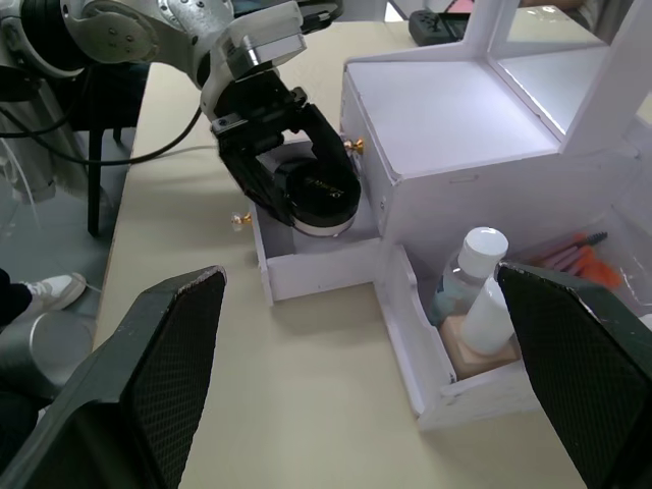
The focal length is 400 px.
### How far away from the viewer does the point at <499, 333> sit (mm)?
approx. 201 mm

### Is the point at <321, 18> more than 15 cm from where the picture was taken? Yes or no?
yes

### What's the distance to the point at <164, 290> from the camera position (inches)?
approx. 3.0 in

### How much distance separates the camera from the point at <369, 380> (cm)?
approx. 28.5 cm

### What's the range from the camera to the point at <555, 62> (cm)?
approx. 35.5 cm

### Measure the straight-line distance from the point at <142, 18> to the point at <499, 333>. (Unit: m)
approx. 0.312 m

